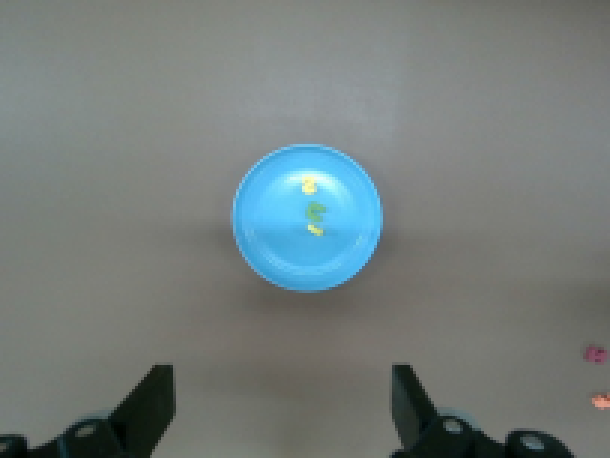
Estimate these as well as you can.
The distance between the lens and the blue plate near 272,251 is 0.511 m.
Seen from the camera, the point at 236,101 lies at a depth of 0.485 m.
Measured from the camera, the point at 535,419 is 0.564 m away.
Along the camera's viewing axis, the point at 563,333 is 0.537 m out.
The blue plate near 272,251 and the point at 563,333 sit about 0.443 m from each other.
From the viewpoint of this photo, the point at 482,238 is 0.513 m away.
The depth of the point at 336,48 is 0.470 m.
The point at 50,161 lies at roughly 0.504 m from the camera.
